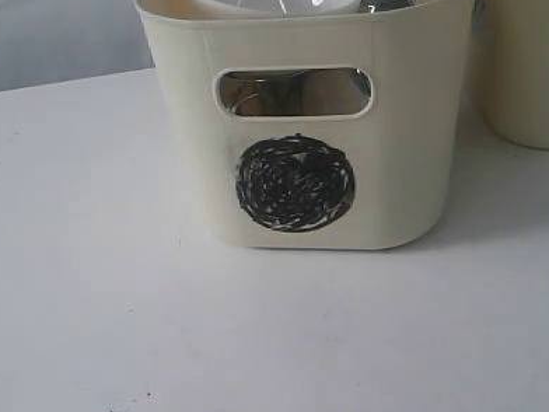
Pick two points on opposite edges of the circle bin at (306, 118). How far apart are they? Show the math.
True span ≈ 15.9 cm
Opposite edges: (170, 114), (457, 114)
Span in the image = 457 - 170 = 287 px
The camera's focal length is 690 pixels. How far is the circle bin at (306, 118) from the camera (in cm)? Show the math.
Depth = focal length × true span / span in the image = 690 × 15.9 / 287 = 38.2 cm
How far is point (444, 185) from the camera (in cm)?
42.0
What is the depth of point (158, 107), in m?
0.655
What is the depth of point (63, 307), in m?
0.428
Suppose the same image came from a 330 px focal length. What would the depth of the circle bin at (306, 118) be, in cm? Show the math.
Depth = focal length × true span / span in the image = 330 × 15.9 / 287 = 18.3 cm
